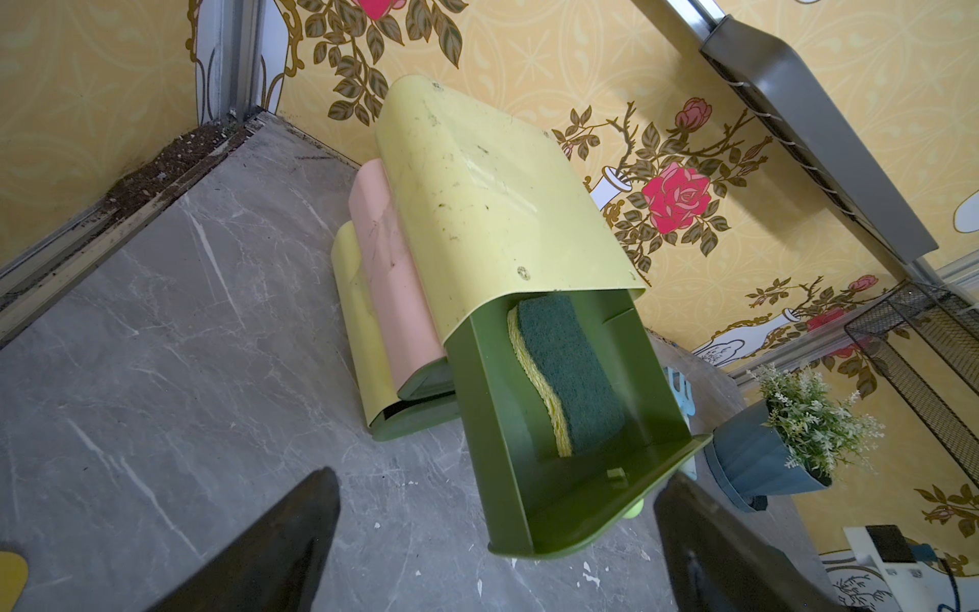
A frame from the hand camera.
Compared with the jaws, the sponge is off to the right.
